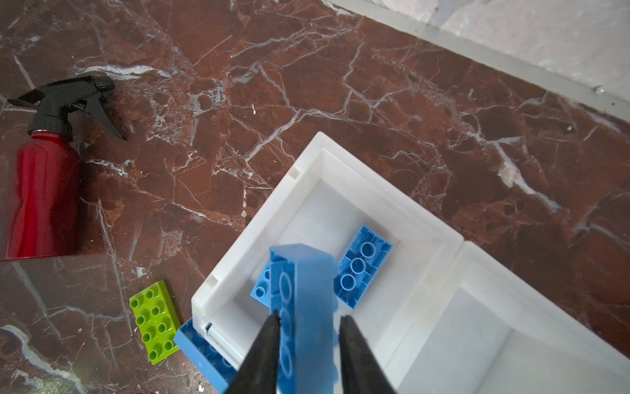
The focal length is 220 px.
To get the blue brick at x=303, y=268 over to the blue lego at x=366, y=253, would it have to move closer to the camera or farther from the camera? farther
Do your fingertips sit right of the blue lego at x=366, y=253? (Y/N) N
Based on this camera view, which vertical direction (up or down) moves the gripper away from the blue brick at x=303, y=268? down
